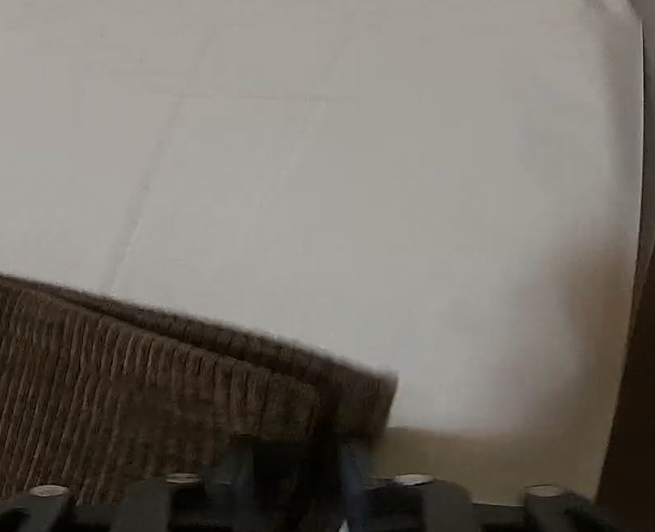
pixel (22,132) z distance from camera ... 30.0 cm
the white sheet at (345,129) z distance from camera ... 22.5 cm
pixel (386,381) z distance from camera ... 18.3 cm
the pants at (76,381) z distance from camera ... 20.4 cm
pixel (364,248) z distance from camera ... 20.3 cm
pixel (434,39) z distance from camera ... 22.8 cm
